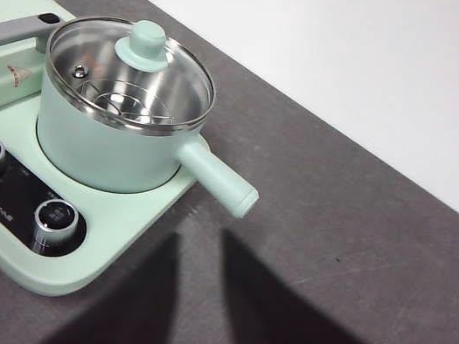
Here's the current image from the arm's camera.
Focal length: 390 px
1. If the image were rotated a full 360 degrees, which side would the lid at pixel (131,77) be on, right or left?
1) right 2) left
2
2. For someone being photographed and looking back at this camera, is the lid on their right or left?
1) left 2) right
2
